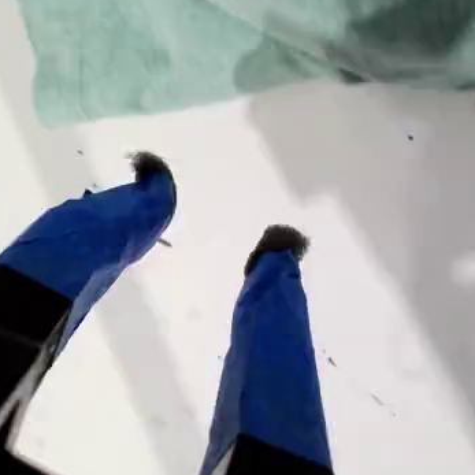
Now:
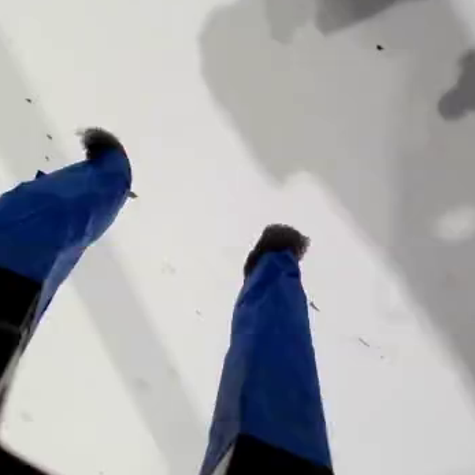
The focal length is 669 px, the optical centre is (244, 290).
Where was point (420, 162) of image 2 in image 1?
[442, 238]
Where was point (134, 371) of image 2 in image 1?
[153, 408]
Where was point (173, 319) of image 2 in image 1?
[195, 362]
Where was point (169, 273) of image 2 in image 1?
[195, 318]
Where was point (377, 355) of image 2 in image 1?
[390, 411]
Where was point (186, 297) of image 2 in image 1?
[210, 343]
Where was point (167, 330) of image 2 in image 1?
[189, 372]
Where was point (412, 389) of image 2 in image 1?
[422, 446]
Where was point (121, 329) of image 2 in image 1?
[144, 367]
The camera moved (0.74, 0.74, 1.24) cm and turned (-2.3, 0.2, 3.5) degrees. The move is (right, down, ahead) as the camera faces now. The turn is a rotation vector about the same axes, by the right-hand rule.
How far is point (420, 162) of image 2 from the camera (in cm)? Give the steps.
Match in image 1: (442, 238)
Lens distortion: small
With the camera's turn undone = (442, 238) rotated by (2.3, -0.2, -3.5) degrees = (436, 199)
Shift in y = 199 - 162 = 37 px
Pixels from centre = 199 - 290 = -91 px
Depth = (focal length * move down - pixels from centre * move ahead) / shift = (669 * 0.74 - (-91) * 1.24) / 37 = (495.06 - (-112.84)) / 37 = 607.9 / 37 = 16.4 cm
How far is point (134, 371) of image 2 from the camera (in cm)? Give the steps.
Match in image 1: (153, 408)
Lens distortion: small
With the camera's turn undone = (153, 408) rotated by (2.3, -0.2, -3.5) degrees = (158, 386)
Shift in x = 158 - 134 = 24 px
Pixels from centre = 158 - 244 = -86 px
Depth = (focal length * move right - pixels from centre * move ahead) / shift = (669 * 0.74 - (-86) * 1.24) / 24 = (495.06 - (-106.64)) / 24 = 601.7 / 24 = 25.1 cm
